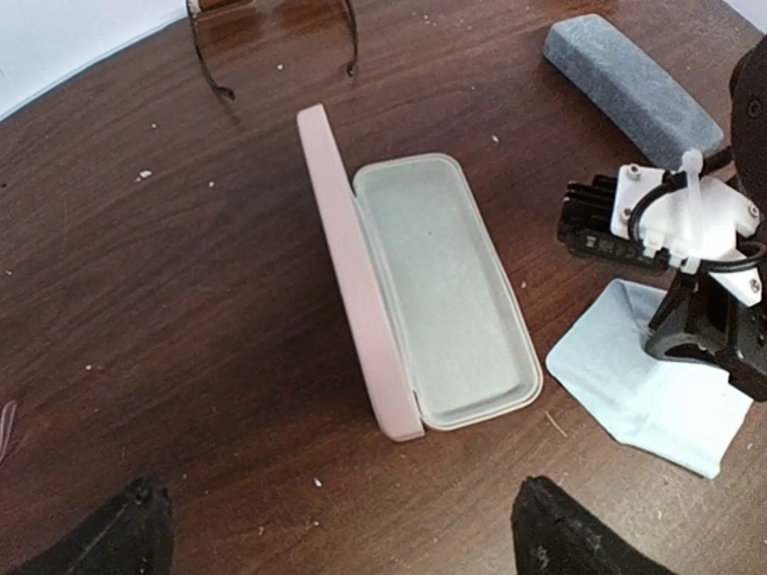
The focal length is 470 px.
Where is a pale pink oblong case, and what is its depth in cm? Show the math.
Position in the image: (383, 362)
Endpoints: (337, 280), (375, 268)
Span in the image = √((375 − 337)² + (280 − 268)²) = 40 px
True span ≈ 1.5 cm
Distance = focal length × true span ÷ span in the image = 470 × 1.5 ÷ 40 = 17.6 cm
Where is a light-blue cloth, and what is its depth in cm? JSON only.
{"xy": [679, 411], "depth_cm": 22.0}
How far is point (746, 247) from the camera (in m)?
0.14
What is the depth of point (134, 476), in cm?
22.4
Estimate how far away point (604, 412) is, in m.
0.23
